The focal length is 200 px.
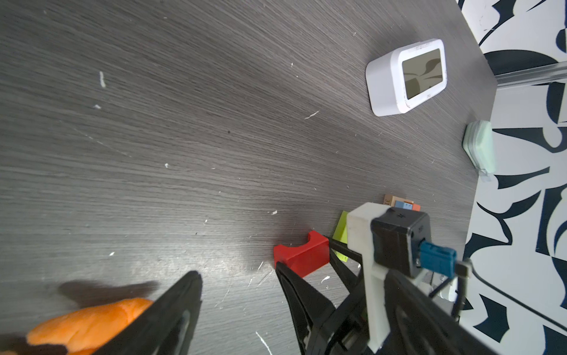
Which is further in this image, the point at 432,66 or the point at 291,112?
the point at 432,66

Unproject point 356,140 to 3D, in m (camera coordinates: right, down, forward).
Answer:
(0.098, -0.039, 0.289)

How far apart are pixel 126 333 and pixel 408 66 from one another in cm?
33.3

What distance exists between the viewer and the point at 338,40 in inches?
9.89

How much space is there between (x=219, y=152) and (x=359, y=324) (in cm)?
17.4

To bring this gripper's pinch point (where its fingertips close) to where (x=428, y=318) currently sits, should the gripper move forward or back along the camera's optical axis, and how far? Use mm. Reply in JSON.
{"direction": "back", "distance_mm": 26}

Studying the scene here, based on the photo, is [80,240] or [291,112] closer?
[80,240]

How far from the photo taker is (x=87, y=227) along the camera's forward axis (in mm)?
141

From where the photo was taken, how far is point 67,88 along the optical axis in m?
0.129

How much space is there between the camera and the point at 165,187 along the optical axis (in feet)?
0.541

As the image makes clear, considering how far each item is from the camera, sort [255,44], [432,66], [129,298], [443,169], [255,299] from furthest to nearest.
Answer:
[443,169] > [432,66] > [255,299] > [255,44] > [129,298]

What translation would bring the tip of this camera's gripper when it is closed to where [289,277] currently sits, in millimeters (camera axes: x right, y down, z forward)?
(1, 40, 86)

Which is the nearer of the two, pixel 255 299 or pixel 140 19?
pixel 140 19

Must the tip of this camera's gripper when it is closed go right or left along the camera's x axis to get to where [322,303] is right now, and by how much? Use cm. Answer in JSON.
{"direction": "right", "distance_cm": 2.7}

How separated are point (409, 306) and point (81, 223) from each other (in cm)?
20.4

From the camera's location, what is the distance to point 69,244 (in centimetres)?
13.7

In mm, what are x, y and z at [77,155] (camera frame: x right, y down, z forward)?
(-145, -9, 135)

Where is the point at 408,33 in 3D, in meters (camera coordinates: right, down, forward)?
(0.202, -0.216, 0.336)

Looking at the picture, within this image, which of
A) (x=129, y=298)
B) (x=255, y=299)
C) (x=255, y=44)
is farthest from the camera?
(x=255, y=299)

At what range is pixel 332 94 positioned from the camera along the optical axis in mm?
255

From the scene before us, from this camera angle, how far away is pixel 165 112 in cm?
16.0

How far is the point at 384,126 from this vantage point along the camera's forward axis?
323mm

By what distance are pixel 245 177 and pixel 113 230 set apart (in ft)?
0.357

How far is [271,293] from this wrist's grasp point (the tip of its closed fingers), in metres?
0.165

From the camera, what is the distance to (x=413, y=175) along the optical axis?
0.393 m

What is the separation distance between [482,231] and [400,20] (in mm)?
669

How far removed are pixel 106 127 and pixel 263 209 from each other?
144mm
